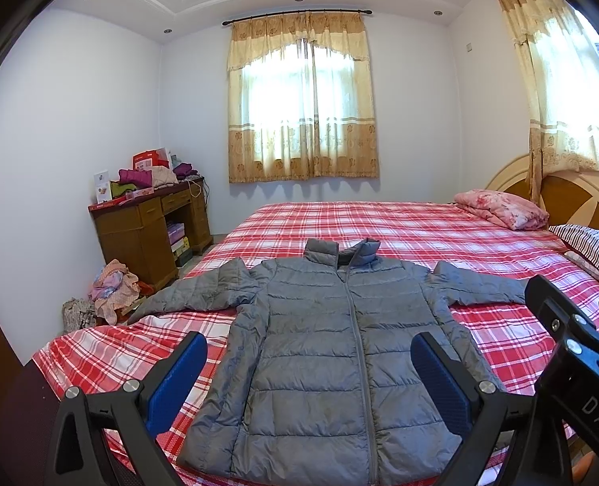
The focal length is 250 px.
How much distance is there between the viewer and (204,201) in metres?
2.35

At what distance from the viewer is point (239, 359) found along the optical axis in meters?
0.34

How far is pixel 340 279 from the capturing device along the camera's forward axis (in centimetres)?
58.8

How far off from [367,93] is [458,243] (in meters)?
1.82

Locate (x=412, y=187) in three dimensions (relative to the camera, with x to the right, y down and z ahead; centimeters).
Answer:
(112.5, -57.4, 221.9)

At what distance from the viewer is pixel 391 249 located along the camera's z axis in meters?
0.78

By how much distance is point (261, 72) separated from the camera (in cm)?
192.9

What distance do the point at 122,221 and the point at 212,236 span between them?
3.969 ft

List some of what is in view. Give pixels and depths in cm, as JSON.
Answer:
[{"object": "desk", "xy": [146, 226], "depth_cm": 145.9}, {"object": "grey puffer jacket", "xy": [338, 370], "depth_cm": 32.5}, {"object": "bed", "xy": [406, 226], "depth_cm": 101.7}]

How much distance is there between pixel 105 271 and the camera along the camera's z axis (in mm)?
1283

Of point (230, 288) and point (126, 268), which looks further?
point (126, 268)

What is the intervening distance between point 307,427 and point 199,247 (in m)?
2.25

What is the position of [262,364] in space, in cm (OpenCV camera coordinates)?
(-5.9, 18.8, 34.5)

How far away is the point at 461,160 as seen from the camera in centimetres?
204.6

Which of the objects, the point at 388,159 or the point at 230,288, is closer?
the point at 230,288

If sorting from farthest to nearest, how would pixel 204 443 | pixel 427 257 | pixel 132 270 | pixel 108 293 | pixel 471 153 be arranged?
pixel 471 153, pixel 132 270, pixel 108 293, pixel 427 257, pixel 204 443

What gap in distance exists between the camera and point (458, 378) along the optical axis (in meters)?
0.06

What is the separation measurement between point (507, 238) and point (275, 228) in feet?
3.51
